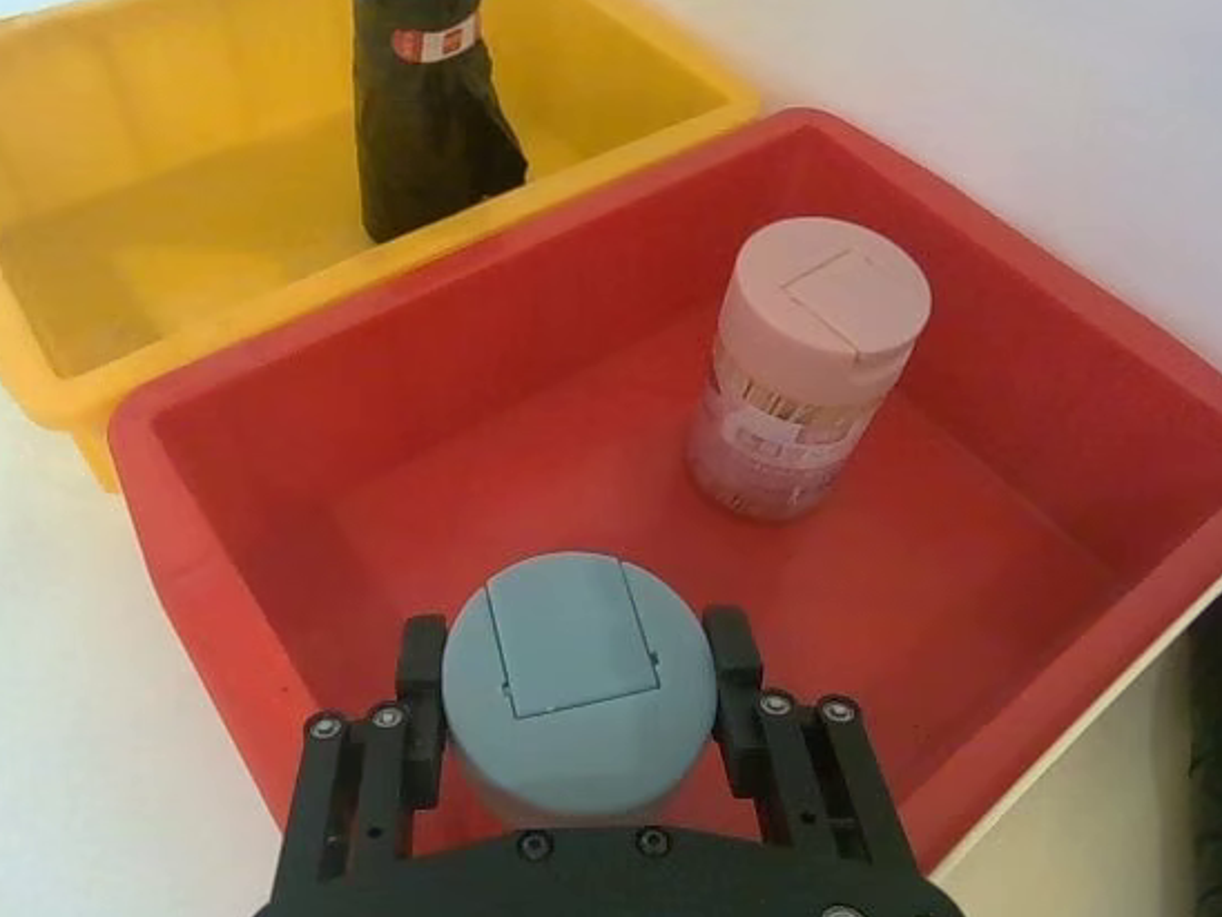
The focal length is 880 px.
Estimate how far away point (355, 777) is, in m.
0.144
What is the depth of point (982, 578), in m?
0.260
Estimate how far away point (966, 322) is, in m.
0.267
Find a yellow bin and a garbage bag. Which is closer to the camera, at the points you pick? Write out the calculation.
Yellow bin: at (123, 179), depth ≈ 34.4 cm
Garbage bag: at (440, 150), depth ≈ 28.7 cm
Compare the depths: 28.7 < 34.4
Closer: garbage bag
